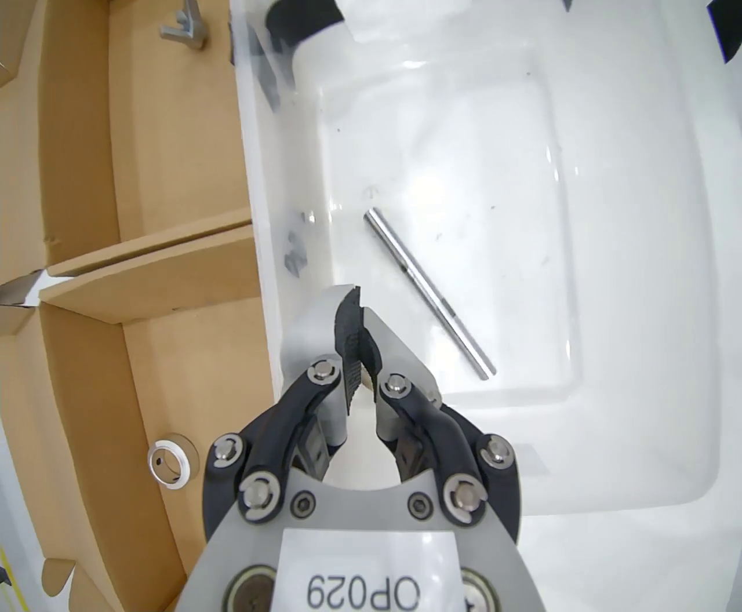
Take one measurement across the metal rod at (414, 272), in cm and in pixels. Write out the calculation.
Physical size ≈ 15.7 cm
Edge pixels: (369, 209), (490, 377)
Size in the image = √((490 - 369)² + (377 - 209)²) = 207 px
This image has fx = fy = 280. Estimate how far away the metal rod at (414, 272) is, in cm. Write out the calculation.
Depth = focal length · physical size / size in the image = 280 · 15.7 / 207 = 21.2 cm
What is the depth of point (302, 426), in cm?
7.8
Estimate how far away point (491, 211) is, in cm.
20.2
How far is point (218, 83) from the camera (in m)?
0.235
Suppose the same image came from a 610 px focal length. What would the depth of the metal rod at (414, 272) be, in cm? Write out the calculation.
Depth = focal length · physical size / size in the image = 610 · 15.7 / 207 = 46.3 cm
